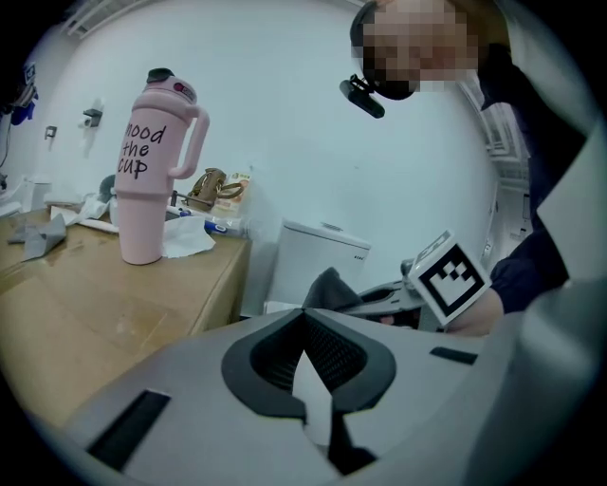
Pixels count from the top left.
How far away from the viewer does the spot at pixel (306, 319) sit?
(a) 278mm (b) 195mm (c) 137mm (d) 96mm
d
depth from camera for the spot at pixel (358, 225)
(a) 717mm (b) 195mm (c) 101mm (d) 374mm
a
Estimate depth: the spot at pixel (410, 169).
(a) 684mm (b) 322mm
a
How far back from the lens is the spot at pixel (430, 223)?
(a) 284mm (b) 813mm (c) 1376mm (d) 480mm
b
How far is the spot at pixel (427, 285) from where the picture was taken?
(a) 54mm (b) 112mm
b
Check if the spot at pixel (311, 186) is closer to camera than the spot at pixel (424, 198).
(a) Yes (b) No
a
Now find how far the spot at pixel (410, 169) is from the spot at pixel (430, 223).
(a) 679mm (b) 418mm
b
